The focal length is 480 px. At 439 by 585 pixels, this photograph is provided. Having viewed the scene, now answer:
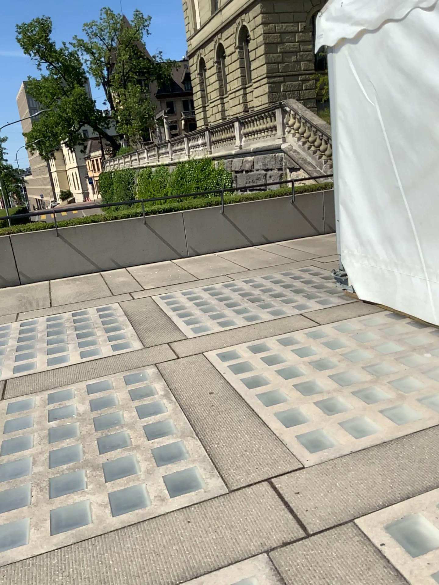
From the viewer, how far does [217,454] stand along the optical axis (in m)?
2.49

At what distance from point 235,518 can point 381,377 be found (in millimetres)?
1592

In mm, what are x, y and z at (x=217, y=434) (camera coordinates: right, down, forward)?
(-7, 820, 2682)

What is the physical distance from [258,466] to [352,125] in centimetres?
346

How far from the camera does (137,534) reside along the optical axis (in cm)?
199

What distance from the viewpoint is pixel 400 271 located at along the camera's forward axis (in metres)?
4.20

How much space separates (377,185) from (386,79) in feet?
2.81

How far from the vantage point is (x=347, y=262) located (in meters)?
4.93

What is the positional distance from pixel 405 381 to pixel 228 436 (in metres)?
1.26

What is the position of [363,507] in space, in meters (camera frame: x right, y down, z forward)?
(0.61, 0.94, 2.05)

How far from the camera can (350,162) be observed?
4.72 m

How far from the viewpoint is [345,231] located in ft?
16.1

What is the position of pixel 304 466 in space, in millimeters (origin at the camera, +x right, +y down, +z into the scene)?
(415, 873, 2346)

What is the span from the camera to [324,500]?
2.11m

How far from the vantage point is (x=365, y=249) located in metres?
4.63

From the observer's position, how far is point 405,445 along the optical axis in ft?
7.99
